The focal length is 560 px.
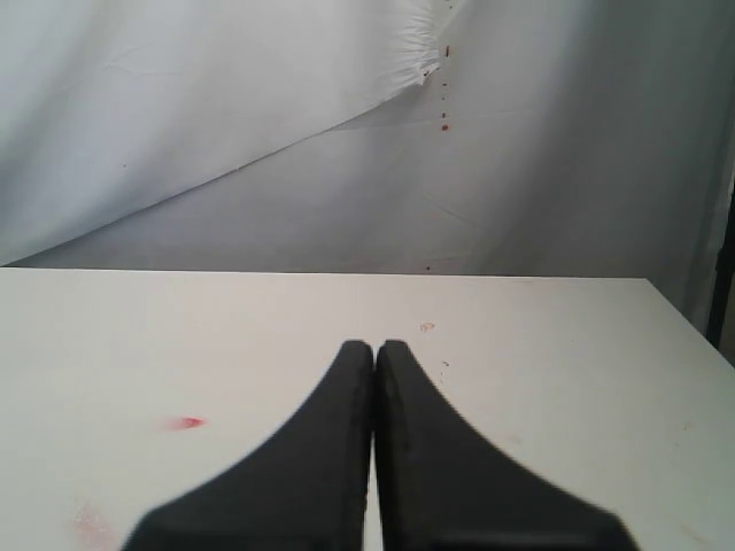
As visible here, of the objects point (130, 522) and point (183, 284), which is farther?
point (183, 284)

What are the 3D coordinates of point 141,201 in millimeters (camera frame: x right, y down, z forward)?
(-382, -87, 968)

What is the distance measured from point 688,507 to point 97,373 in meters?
0.482

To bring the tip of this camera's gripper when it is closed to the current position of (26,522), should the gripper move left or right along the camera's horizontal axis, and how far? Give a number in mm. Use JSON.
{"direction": "left", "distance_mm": 218}

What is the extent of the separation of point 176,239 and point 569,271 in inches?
27.36

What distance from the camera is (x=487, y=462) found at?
0.071m

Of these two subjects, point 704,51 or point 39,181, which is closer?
point 704,51

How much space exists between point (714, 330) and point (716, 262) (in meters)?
0.116

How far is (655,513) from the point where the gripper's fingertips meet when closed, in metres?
0.347

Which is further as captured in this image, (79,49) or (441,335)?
(79,49)

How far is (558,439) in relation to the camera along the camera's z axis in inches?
17.37

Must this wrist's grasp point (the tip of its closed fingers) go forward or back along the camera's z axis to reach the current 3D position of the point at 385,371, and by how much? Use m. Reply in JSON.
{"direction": "back", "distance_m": 0.020}

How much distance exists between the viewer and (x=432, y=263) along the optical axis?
3.297ft

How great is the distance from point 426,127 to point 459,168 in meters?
0.088

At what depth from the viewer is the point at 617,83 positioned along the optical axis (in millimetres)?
892

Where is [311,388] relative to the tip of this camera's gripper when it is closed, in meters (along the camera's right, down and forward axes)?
(-0.049, 0.086, 0.378)

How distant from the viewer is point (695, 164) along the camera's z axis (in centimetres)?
92.7

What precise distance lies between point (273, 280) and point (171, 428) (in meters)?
0.274

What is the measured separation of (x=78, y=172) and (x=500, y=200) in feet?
2.321

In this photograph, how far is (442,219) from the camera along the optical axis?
3.205ft

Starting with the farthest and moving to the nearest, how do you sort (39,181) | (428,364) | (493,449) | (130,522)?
(39,181) → (428,364) → (130,522) → (493,449)

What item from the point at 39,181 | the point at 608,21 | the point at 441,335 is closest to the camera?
the point at 441,335

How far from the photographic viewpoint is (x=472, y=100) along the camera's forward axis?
91.1 cm

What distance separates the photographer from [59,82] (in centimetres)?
89.7

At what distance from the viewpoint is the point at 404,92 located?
35.32 inches

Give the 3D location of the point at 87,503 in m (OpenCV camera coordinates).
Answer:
(-0.186, 0.167, 0.381)

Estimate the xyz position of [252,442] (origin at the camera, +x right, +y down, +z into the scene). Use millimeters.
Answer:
(-87, 145, 436)
